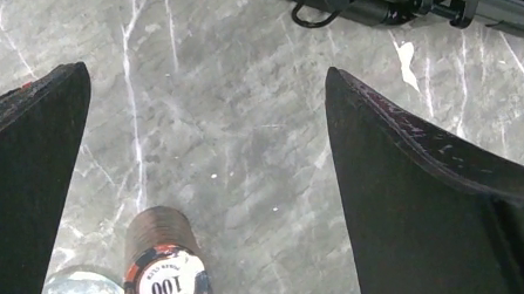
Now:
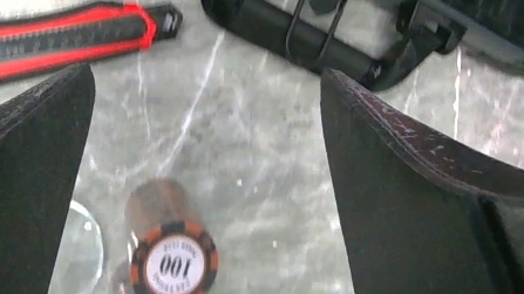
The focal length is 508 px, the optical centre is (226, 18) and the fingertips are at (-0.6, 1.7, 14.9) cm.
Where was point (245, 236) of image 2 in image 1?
[245, 217]
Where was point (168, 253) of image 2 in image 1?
[155, 280]
